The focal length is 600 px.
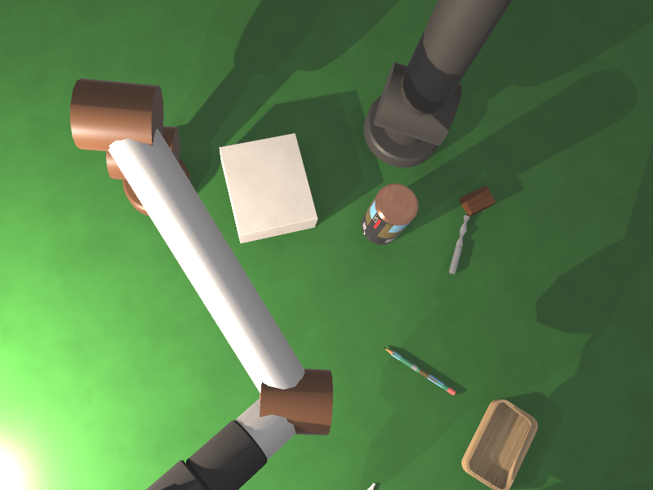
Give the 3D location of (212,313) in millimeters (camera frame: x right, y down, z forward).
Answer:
(-134, 80, 705)

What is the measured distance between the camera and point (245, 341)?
699 mm

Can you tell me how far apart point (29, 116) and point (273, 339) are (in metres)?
0.597

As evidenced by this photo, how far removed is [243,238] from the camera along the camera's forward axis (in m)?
0.944

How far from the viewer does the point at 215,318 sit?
0.709 meters

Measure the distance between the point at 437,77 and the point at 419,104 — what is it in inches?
2.96

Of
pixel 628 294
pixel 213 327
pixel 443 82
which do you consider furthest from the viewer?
pixel 628 294

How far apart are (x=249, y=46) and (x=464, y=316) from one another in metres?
0.598

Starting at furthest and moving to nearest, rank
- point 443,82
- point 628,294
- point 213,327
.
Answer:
point 628,294
point 213,327
point 443,82

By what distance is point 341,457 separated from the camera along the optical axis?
0.909 metres

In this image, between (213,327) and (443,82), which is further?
(213,327)

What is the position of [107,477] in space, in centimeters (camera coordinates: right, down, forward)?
(-31.5, 33.4, 86.2)

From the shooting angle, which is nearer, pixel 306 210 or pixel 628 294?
pixel 306 210

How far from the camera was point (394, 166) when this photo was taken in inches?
40.74

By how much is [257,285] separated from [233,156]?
20.9 cm

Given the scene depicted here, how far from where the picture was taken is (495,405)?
0.936 m

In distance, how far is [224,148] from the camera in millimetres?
955

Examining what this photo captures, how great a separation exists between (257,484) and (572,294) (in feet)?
1.974

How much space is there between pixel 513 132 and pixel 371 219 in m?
0.352

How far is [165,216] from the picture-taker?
2.215ft

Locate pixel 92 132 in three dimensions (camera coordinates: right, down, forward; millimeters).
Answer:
(-255, -122, 654)

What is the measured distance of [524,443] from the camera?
93.9 cm

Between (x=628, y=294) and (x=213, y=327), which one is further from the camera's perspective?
(x=628, y=294)
